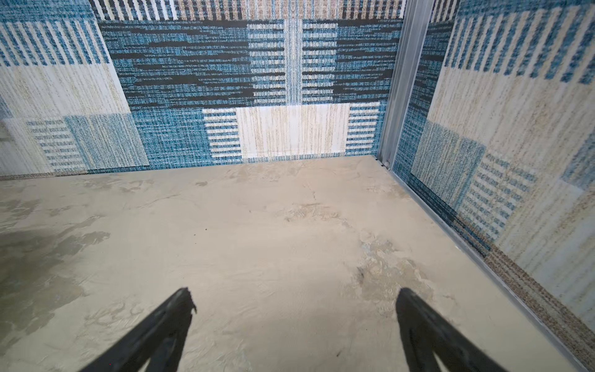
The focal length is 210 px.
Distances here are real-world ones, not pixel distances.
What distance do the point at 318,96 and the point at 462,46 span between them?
0.250 meters

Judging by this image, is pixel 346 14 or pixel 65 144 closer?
pixel 346 14

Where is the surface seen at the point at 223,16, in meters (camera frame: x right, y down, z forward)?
(-0.127, -0.282, 0.377)

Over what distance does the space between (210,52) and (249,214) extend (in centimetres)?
30.3

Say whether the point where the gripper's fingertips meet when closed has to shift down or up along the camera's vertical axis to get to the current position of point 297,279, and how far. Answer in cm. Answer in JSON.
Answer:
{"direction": "down", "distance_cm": 5.2}

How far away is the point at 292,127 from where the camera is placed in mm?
487

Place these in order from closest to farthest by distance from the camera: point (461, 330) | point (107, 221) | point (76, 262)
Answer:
point (461, 330) < point (76, 262) < point (107, 221)

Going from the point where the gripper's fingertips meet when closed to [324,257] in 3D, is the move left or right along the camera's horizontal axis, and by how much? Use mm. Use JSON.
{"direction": "right", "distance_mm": 39}

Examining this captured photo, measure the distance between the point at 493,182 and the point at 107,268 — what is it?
1.696ft

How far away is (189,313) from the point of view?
0.093m

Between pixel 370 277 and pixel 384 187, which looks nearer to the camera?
pixel 370 277

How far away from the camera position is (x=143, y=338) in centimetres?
6.6

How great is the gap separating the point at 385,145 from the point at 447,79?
0.183m

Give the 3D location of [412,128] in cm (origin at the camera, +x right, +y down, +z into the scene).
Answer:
(25.5, -11.0, 45.2)

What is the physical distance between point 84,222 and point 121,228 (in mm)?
69

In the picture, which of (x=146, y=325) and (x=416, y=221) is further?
(x=416, y=221)

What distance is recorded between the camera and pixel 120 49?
0.382 metres

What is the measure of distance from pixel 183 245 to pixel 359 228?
24.5 cm

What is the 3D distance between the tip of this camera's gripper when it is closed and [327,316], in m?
0.139

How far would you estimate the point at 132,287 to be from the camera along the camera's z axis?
0.233 meters

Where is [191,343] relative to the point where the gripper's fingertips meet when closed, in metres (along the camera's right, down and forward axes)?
(-0.092, 0.085, 0.094)

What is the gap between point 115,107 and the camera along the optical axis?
0.425 meters

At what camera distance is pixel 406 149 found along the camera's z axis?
47.5 cm

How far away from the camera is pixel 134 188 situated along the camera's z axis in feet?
1.279

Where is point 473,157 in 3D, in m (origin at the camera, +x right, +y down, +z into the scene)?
(0.274, -0.037, 0.319)

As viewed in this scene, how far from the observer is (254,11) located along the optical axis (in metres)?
0.379

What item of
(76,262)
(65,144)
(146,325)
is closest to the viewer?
(146,325)
